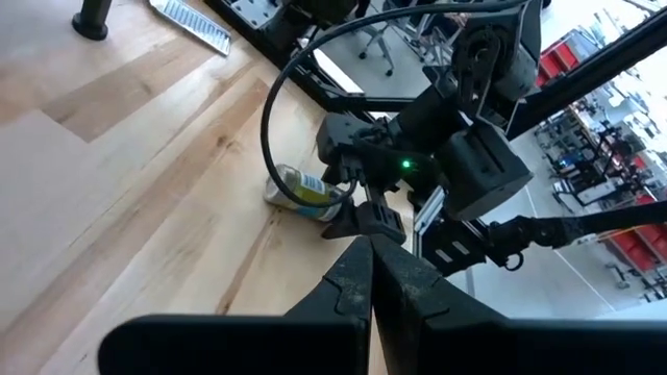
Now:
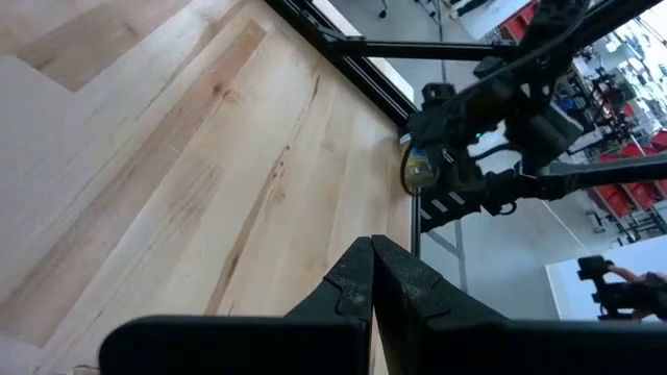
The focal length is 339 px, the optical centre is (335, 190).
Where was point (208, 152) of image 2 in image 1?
[208, 199]
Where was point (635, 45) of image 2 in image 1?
[638, 100]
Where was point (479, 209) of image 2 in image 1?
[485, 260]
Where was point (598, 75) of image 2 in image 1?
[604, 128]
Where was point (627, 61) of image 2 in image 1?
[633, 115]
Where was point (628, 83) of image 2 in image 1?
[636, 136]
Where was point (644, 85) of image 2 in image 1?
[653, 138]
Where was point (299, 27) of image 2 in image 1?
[303, 85]
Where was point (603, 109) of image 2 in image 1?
[613, 161]
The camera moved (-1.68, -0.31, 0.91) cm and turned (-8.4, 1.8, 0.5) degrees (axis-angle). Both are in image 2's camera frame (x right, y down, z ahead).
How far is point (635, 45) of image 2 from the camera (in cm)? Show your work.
Same point in image 1: (638, 100)
Lens distortion: small
Corrected for the turn = (638, 100) rotated by (8.4, -1.8, -0.5) degrees = (633, 45)
Parallax in x = 633 - 635 = -2 px, too small to triangulate
Estimated depth: about 408.1 cm
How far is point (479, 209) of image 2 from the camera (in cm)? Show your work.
Same point in image 1: (485, 260)
Lens distortion: small
Corrected for the turn = (485, 260) rotated by (8.4, -1.8, -0.5) degrees = (470, 208)
Parallax in x = 470 - 479 = -9 px, too small to triangulate
Estimated depth: about 74.3 cm
